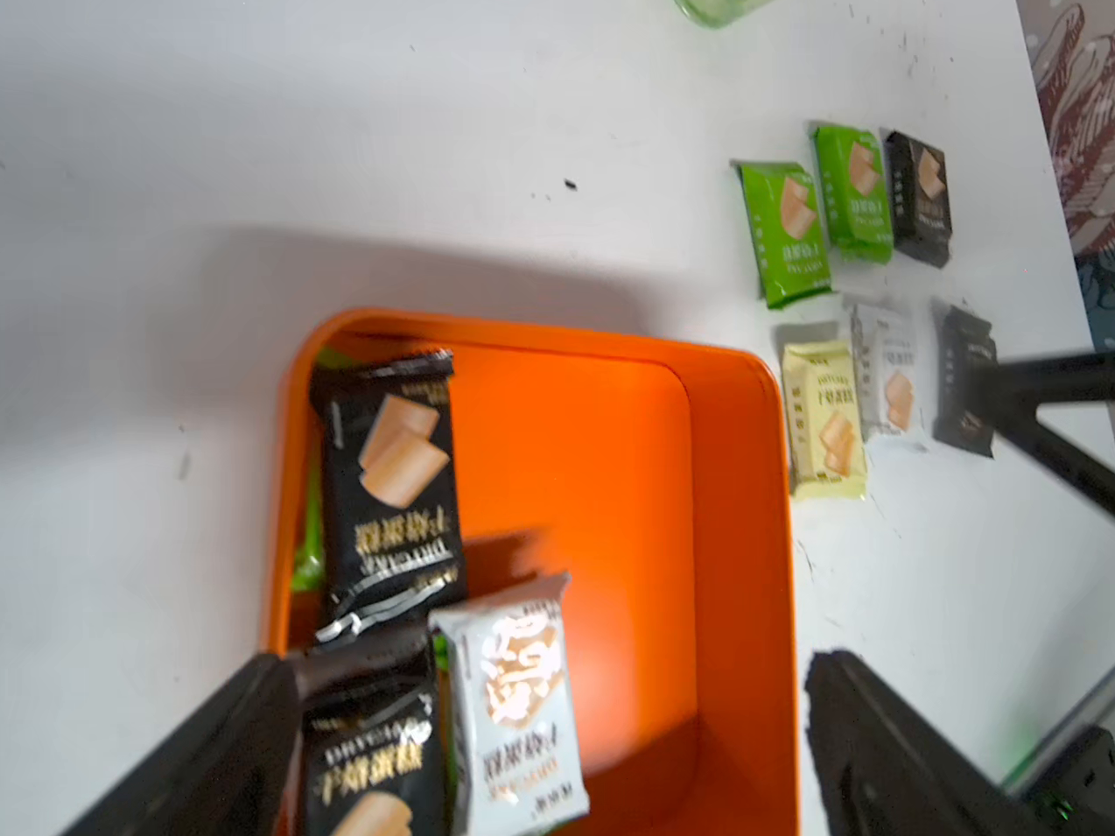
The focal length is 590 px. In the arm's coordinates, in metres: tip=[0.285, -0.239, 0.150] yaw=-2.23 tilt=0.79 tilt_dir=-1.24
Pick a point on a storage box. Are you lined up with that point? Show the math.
Storage box: at (587, 454)
Going straight down, the gripper lands at: (396, 567)
Gap right in the image ≈ 0.091 m
Gap up in the image ≈ 0.031 m
Image right, in the arm's axes = (cos(yaw), sin(yaw)) = (cos(-2.23), sin(-2.23)) = (-0.612, -0.790)
Image up, in the arm's axes = (-sin(yaw), cos(yaw)) = (0.790, -0.612)
Move = gap right * image right + gap up * image up = 0.091 * (-0.612, -0.790) + 0.031 * (0.790, -0.612) = (-0.031, -0.091) m
Goal = tip + move = (0.285, -0.239) + (-0.031, -0.091) = (0.254, -0.330) m
Distance to move = sqrt((-0.031)^2 + (-0.091)^2) = 0.096 m
Lined up (within 0.02 m)? 0.096 >= 0.02, so no
